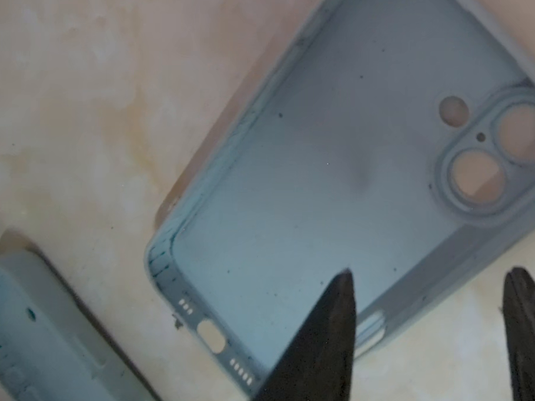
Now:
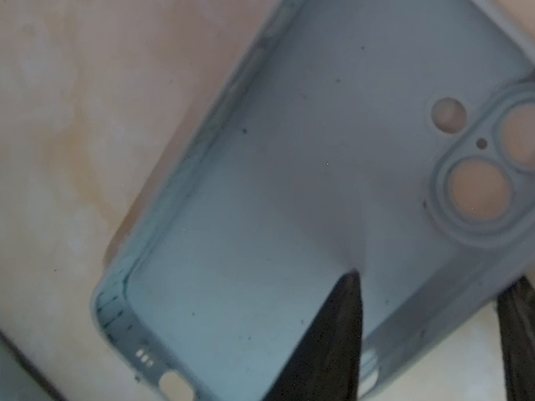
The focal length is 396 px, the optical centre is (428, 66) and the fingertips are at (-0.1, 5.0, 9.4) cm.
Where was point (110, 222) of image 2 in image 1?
[160, 188]
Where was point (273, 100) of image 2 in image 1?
[306, 90]
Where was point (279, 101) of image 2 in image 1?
[311, 92]
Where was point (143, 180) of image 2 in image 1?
[191, 153]
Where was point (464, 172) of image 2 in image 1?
[465, 160]
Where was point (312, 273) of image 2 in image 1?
[331, 240]
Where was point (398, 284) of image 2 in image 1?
[405, 255]
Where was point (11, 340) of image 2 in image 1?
[71, 287]
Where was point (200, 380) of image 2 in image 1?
[231, 330]
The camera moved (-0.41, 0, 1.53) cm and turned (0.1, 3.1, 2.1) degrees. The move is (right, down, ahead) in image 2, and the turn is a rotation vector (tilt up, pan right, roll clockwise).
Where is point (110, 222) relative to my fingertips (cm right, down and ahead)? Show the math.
In image 1: (160, 188)
Lens distortion: small
Without the rotation = (160, 188) rotated by (-0.1, -3.1, -2.1) degrees = (132, 204)
Parallax in x = 132 - 110 = 22 px
Pixels from centre = 132 - 428 = -296 px
Depth = (focal length * move right - pixels from centre * move ahead) / parallax = (396 * (-0.41) - (-296) * 1.53) / 22 = (-162.36 - (-452.88)) / 22 = 290.52 / 22 = 13.2 cm
Right of the camera: about -10.6 cm
Down from the camera: about 4.9 cm
From the fingertips = (right, down, depth) - fingertips = (-10.6, 4.9, 13.2) - (-0.1, 5.0, 9.4) = (-10.5, -0.1, 3.8) cm
Would closing now pinch that exact spot? no
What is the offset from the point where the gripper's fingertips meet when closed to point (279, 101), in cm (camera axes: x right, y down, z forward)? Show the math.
In image 1: (311, 92)
Lens distortion: small
Without the rotation = (311, 92) rotated by (-0.1, -3.1, -2.1) degrees = (288, 98)
Parallax in x = 288 - 279 = 9 px, too small to triangulate
Depth by eye: about 10.0 cm
Right of the camera = (x - centre x) * depth / focal length = (279 - 428) * 10.0 / 396 = -3.8 cm
Down from the camera = (y - centre y) * depth / focal length = (101 - 66) * 10.0 / 396 = 0.9 cm
From the fingertips = (right, down, depth) - fingertips = (-3.8, 0.9, 10.0) - (-0.1, 5.0, 9.4) = (-3.7, -4.1, 0.6) cm
Would closing now pinch that exact spot? no
